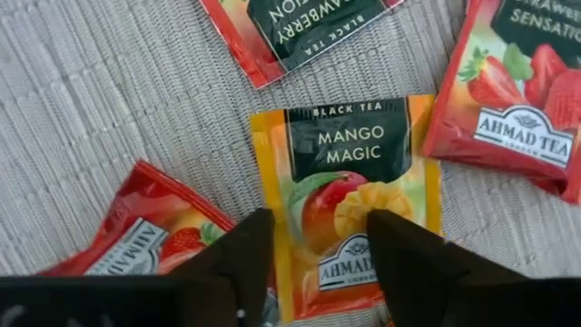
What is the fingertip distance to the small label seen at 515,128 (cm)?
The fingertips are 7.0 centimetres from the small label seen at 515,128.
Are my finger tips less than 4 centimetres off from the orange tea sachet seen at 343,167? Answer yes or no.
yes
